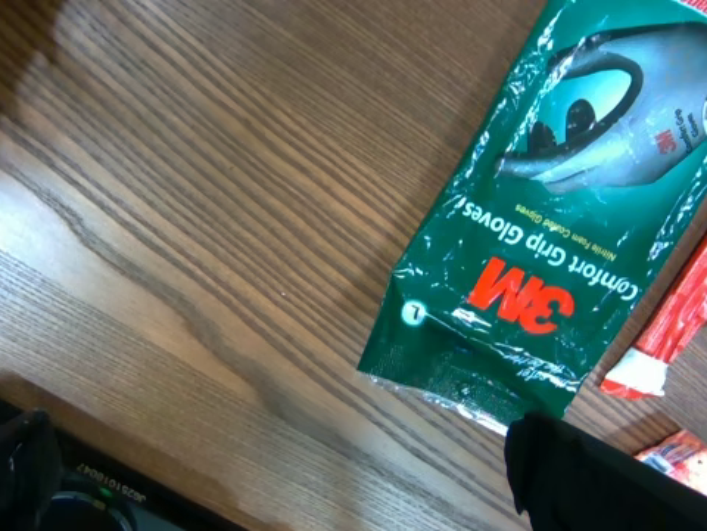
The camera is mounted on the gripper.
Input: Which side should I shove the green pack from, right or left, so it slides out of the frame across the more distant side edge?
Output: right
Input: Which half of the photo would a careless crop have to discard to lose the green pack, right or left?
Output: right
